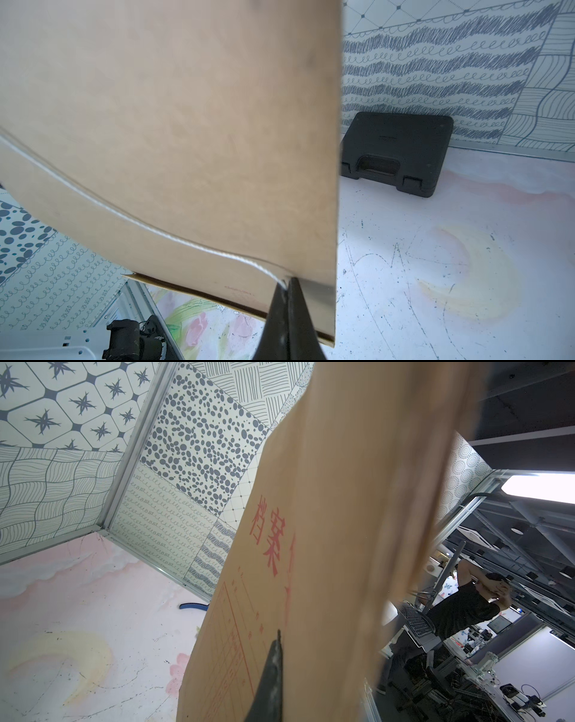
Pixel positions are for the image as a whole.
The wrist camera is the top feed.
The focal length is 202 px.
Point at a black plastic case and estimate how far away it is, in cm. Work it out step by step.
Position in the image: (395, 150)
Edges: (384, 183), (403, 113)
Size in pixels = sqrt((403 - 384)^2 + (183 - 113)^2) = 73 px
Real size: about 18.3 cm
Distance from the camera = focal length * real size / size in pixels = 202 * 18.3 / 73 = 50.6 cm
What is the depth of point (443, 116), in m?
0.469
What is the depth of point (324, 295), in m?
0.102
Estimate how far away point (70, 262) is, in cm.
56.7
